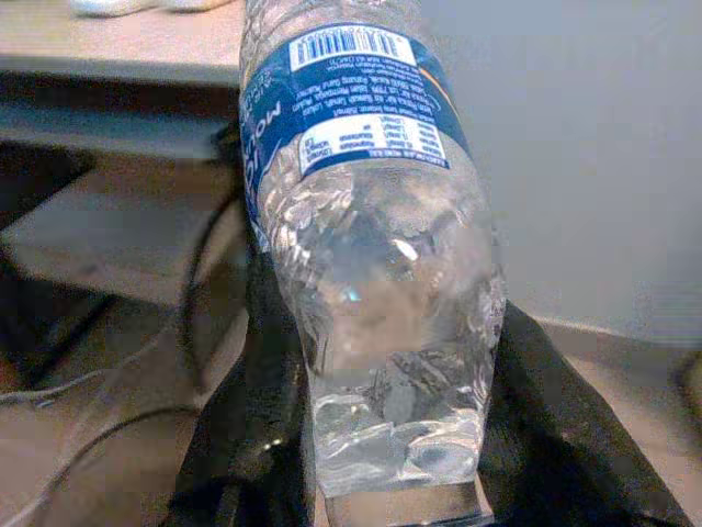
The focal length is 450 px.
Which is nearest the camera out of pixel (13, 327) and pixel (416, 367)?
That's pixel (416, 367).
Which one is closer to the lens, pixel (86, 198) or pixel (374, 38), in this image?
Pixel (374, 38) sits closer.
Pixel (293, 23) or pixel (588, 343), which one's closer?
The nearer one is pixel (293, 23).
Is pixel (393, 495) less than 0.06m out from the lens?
no
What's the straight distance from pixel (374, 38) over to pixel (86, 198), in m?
The distance is about 0.879m.
